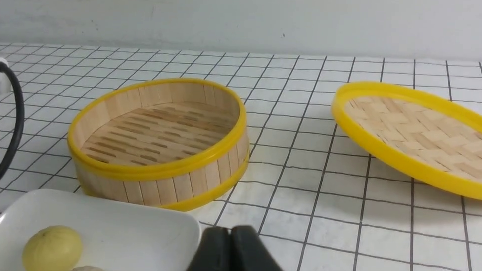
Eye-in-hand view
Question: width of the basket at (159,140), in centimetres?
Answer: 20.8 centimetres.

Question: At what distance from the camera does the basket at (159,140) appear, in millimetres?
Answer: 570 millimetres.

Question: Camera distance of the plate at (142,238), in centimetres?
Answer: 45.8 centimetres.

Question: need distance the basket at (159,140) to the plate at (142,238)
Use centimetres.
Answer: 15.0 centimetres.

